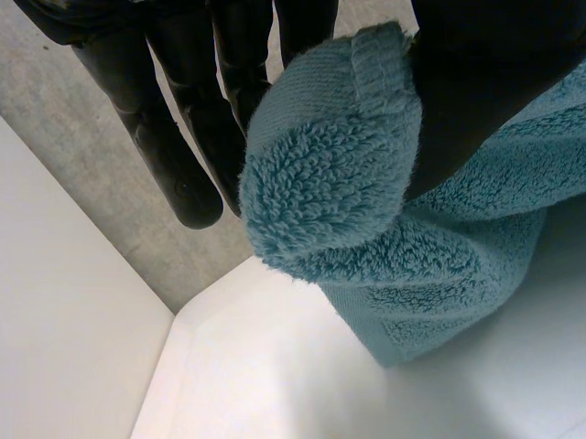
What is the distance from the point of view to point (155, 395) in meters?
0.437

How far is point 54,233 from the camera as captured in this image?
0.502 metres

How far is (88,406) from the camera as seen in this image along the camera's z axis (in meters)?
0.369

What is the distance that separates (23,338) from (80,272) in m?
0.154

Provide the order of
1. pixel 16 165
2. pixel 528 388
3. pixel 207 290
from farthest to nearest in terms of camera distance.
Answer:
pixel 207 290
pixel 16 165
pixel 528 388

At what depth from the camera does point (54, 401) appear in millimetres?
341

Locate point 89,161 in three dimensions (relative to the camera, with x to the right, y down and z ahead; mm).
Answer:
(-345, -103, 602)

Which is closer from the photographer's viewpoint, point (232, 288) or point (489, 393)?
point (489, 393)

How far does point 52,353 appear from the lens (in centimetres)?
37.4

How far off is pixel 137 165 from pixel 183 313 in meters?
0.268

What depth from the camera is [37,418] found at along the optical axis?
318 mm

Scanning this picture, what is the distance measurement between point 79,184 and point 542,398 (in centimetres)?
66.8

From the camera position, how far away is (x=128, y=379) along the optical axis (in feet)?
1.460

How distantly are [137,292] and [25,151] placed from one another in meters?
0.287

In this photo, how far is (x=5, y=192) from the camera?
18.43 inches

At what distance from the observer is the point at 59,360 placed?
375 mm

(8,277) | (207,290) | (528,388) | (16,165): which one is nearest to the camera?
(528,388)

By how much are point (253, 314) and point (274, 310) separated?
0.042 meters

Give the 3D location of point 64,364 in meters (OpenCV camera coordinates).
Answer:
(-0.244, 0.151, 0.379)

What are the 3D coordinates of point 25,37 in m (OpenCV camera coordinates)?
(-0.415, -0.287, 0.552)

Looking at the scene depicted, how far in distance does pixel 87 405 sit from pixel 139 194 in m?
0.355

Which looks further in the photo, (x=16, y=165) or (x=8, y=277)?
(x=16, y=165)

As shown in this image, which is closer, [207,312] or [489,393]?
[489,393]
